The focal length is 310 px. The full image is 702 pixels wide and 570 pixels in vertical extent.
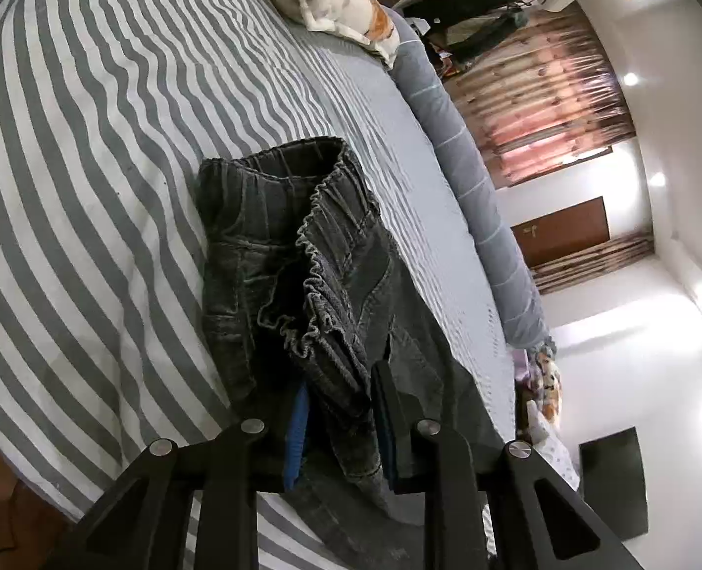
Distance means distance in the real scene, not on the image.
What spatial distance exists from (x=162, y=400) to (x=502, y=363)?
3.551 ft

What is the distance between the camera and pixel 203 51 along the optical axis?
0.523 feet

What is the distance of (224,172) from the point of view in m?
0.137

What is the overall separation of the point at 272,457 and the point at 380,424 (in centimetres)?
3.5

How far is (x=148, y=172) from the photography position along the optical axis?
0.386ft

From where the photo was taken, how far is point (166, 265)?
0.391 ft

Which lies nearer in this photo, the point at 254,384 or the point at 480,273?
the point at 254,384

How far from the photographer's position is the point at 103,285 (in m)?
0.093

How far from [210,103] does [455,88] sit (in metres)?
3.468

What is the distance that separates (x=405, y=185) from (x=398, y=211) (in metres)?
0.081

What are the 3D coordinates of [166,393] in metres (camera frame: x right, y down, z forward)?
(-0.078, 0.046, 0.106)

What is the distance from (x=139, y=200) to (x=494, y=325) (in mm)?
1057

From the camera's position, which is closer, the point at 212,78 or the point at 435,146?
the point at 212,78

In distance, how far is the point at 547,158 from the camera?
2726 mm

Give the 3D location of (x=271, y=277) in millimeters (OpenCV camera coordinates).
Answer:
(-42, -4, 155)

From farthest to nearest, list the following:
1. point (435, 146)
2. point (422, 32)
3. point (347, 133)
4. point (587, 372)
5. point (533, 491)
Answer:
1. point (587, 372)
2. point (422, 32)
3. point (435, 146)
4. point (347, 133)
5. point (533, 491)

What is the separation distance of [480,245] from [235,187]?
107.1 cm

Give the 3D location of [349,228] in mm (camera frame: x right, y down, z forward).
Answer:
(-1, -33, 175)

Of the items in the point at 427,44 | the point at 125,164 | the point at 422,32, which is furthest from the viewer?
the point at 427,44

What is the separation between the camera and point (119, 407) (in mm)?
87

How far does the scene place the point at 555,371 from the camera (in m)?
2.115

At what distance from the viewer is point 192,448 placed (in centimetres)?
6.4

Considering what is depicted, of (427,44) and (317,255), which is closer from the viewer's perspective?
(317,255)
